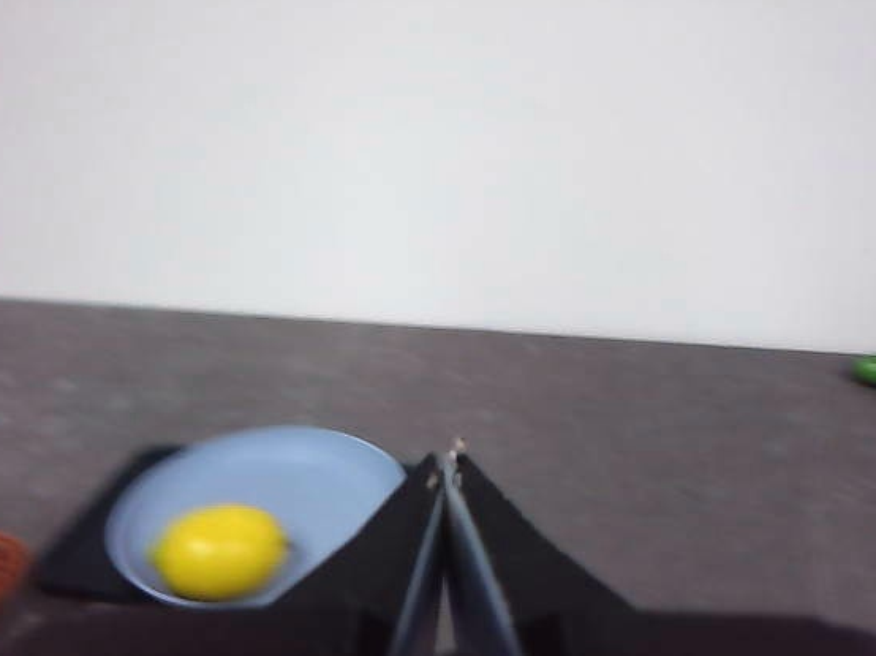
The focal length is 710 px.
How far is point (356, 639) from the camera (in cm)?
5.7
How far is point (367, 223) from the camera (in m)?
0.805
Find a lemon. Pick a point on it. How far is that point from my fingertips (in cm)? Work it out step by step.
Where the fingertips would meet: pixel (451, 505), depth ≈ 12.3 cm
Lemon: pixel (220, 550), depth ≈ 42.3 cm
Ahead = object depth - fingertip depth = 42.3 - 12.3 = 30.0 cm
Right of the fingertips ≈ -13.4 cm
Down from the fingertips ≈ 9.9 cm
Total distance = √(ahead² + right² + down²) = √(30.0² + (-13.4)² + 9.9²) = 34.3 cm
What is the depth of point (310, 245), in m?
0.823
